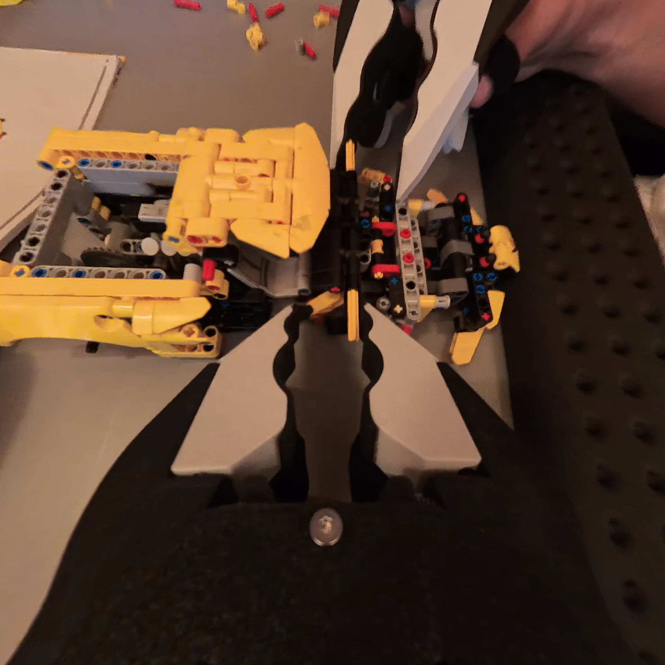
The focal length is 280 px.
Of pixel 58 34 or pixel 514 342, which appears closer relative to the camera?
pixel 514 342

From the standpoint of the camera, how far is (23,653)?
0.130 ft

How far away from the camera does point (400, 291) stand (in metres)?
0.143

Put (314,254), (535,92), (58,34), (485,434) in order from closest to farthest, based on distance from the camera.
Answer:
(485,434) < (314,254) < (535,92) < (58,34)

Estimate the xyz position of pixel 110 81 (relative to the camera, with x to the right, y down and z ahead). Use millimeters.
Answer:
(-176, -199, 222)

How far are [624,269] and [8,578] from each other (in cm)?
34.6

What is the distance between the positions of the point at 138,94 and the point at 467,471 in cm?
32.9

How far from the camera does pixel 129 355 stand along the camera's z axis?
0.154 metres

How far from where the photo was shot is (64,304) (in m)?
0.111

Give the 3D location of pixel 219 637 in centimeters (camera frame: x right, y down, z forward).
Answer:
(-1.5, 4.2, 3.8)

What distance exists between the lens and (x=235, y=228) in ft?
0.357

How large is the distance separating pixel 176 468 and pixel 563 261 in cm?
21.3

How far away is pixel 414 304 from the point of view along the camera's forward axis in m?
0.142

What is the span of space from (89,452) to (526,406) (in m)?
0.223

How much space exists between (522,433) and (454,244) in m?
0.108

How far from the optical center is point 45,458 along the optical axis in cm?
13.5

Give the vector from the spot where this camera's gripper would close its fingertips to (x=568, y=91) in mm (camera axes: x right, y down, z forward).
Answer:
(187, -176, 69)

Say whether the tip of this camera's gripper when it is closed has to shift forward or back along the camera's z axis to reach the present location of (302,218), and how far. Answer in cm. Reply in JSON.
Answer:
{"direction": "back", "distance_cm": 4.2}

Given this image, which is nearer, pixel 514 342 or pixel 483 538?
pixel 483 538

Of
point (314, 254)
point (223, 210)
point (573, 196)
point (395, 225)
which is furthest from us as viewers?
point (573, 196)

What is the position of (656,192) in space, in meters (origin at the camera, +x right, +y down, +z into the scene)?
(0.230, -0.099, 0.198)

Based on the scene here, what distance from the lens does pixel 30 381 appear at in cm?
14.6

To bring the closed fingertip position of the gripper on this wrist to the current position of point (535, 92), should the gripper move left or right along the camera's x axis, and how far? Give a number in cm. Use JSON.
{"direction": "right", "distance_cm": 15.9}

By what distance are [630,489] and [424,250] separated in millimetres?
151

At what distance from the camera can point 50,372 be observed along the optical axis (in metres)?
0.149

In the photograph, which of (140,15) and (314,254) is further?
(140,15)

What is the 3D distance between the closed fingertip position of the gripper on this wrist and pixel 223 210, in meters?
0.069
